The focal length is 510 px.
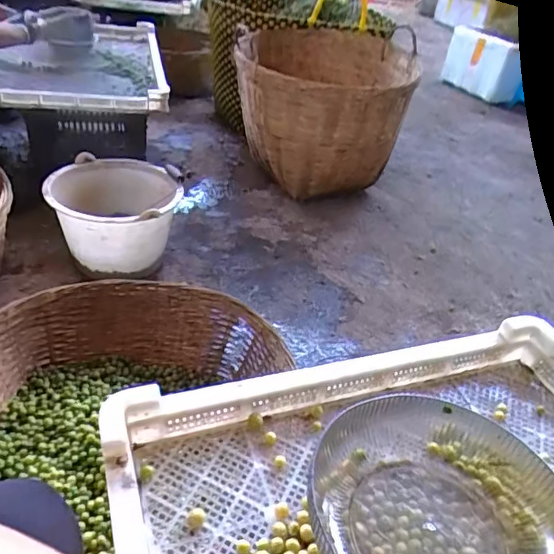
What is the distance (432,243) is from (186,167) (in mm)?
884

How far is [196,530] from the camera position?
1.546ft

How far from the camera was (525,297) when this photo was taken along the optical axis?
1.404 metres

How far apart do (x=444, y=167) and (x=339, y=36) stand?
25.13 inches

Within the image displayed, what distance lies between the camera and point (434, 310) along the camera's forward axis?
4.301 feet

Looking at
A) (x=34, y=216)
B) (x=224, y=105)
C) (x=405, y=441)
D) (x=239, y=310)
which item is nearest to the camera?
(x=405, y=441)

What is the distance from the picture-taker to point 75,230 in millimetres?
1137

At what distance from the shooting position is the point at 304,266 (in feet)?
4.544

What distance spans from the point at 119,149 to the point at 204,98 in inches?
20.79

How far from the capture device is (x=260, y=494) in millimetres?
514

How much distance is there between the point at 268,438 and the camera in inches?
21.92

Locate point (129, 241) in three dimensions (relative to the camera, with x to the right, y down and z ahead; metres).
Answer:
(-0.345, -0.082, 1.188)

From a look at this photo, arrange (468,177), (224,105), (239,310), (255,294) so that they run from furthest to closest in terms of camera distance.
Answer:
(224,105) → (468,177) → (255,294) → (239,310)

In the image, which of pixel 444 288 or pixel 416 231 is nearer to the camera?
pixel 444 288

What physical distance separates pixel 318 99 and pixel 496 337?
2.967 feet

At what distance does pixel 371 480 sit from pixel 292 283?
82.6cm

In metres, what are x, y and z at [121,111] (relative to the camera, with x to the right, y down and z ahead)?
(-0.420, -0.448, 1.374)

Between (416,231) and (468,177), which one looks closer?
(416,231)

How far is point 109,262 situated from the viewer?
123.4cm

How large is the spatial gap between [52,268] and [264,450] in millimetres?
909

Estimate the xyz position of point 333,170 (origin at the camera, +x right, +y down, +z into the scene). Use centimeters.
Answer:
(17.3, -32.9, 156.8)

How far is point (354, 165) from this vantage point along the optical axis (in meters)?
1.580

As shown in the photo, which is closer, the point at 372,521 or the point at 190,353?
the point at 372,521
